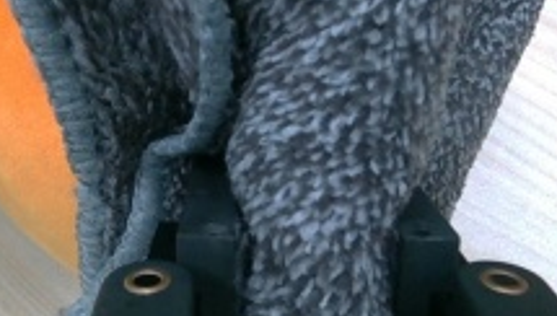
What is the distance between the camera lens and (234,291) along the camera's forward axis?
0.236 ft

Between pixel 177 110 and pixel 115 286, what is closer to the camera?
pixel 115 286

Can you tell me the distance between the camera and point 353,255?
7.2 centimetres

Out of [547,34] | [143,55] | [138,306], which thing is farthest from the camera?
[547,34]

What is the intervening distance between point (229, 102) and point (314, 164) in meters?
0.020

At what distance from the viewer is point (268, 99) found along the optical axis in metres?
0.074

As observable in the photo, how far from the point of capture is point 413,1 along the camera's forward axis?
0.069 metres

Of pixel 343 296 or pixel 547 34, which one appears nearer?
pixel 343 296

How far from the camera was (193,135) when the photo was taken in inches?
3.42

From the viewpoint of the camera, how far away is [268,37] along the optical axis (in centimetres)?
7.6

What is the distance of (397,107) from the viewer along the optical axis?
0.235ft

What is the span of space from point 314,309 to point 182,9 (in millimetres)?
44

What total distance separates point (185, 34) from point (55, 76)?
2.1 centimetres

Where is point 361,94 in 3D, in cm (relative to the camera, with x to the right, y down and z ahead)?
(1.0, -0.8, 7.0)

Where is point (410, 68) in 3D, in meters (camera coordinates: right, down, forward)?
(0.016, -0.011, 0.071)

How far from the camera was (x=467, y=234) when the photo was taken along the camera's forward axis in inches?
7.73

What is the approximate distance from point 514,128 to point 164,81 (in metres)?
0.159

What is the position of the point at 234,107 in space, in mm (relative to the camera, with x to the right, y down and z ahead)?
(-7, -8, 85)

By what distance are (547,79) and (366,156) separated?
0.571 ft

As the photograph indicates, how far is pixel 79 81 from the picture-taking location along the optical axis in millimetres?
84

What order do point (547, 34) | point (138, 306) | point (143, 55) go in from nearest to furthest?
point (138, 306) < point (143, 55) < point (547, 34)

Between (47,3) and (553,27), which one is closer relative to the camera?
(47,3)
